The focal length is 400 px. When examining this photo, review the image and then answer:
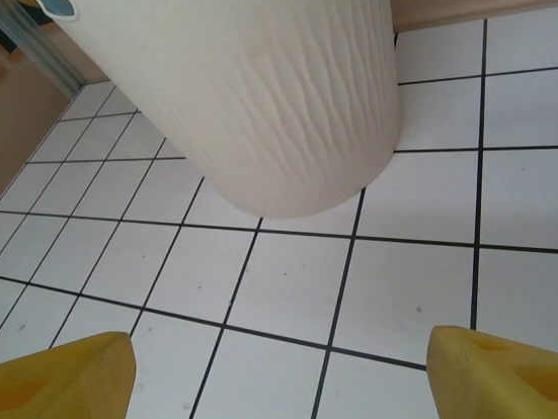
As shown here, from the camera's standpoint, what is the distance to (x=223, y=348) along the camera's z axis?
347 millimetres

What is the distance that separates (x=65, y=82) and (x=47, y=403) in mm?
899

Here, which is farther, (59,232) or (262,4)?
(59,232)

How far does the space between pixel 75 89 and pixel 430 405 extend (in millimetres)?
860

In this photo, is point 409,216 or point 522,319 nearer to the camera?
point 522,319

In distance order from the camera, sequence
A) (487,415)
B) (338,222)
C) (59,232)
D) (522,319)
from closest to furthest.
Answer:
(487,415) → (522,319) → (338,222) → (59,232)

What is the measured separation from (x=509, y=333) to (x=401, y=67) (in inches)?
12.40

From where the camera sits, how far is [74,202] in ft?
1.829

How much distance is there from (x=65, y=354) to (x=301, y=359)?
0.862 ft

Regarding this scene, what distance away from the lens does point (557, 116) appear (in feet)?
1.161

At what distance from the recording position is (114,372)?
84 mm

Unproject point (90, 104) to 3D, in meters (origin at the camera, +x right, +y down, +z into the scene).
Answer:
(-0.345, -0.192, 0.719)

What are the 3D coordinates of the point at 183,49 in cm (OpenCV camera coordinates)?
(-5.5, -9.3, 22.9)

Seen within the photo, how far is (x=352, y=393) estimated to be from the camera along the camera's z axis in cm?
28.9

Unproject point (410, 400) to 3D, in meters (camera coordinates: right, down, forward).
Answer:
(0.089, 0.130, 0.274)

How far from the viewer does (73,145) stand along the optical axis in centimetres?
65.6

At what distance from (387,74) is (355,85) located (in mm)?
54

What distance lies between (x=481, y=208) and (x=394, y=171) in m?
0.086

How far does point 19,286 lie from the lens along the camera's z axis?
0.498 m

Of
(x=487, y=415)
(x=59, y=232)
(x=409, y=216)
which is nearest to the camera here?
(x=487, y=415)

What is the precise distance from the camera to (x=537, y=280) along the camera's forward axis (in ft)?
0.941

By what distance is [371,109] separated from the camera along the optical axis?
327 mm

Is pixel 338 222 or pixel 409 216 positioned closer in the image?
pixel 409 216
